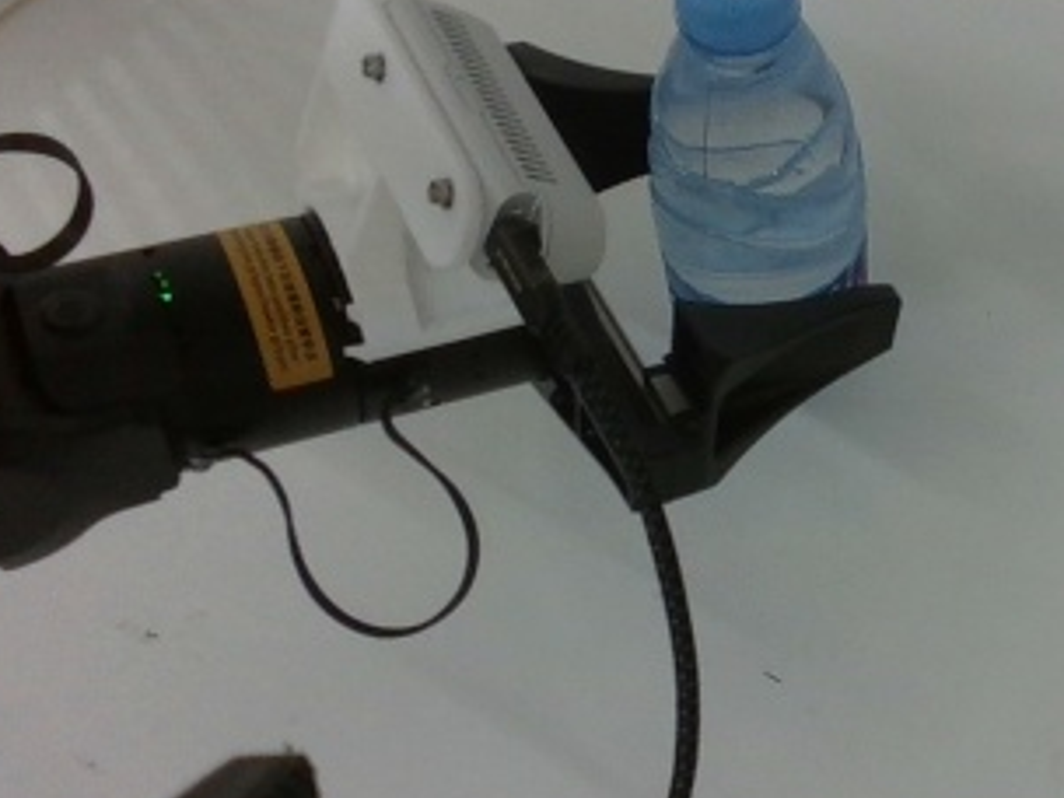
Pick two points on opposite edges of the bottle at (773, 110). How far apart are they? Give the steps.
Actual span ≈ 5.7 cm
Edge pixels: (651, 122), (850, 104)
Span in pixels = sqrt((850 - 651)^2 + (122 - 104)^2) = 200 px
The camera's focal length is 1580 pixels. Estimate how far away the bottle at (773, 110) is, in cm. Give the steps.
Distance from the camera = focal length * actual span / span in pixels = 1580 * 5.7 / 200 = 45.0 cm
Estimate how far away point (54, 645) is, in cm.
48.8
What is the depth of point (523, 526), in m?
0.501
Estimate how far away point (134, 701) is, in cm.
47.9
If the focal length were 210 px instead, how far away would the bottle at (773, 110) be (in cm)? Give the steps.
Distance from the camera = focal length * actual span / span in pixels = 210 * 5.7 / 200 = 6.0 cm
